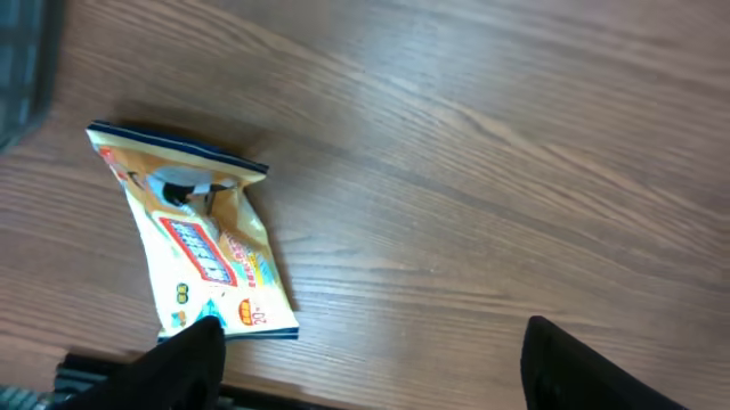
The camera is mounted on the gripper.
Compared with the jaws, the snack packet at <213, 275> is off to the left.
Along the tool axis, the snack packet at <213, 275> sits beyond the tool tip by 206 mm.
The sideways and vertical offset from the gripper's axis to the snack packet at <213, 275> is 140 mm left and 134 mm down.
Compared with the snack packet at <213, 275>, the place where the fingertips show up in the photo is lower.
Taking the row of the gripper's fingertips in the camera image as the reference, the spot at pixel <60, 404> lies below it.
